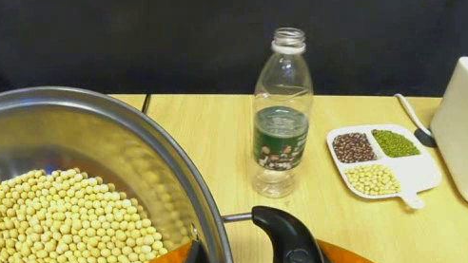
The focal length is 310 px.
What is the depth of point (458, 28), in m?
0.49
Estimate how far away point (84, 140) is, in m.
0.19
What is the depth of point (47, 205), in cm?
18.2
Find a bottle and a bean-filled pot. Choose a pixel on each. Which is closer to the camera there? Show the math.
Bottle: at (283, 84), depth ≈ 24.7 cm
Bean-filled pot: at (34, 123), depth ≈ 18.6 cm
Comparison: 18.6 < 24.7
Answer: bean-filled pot
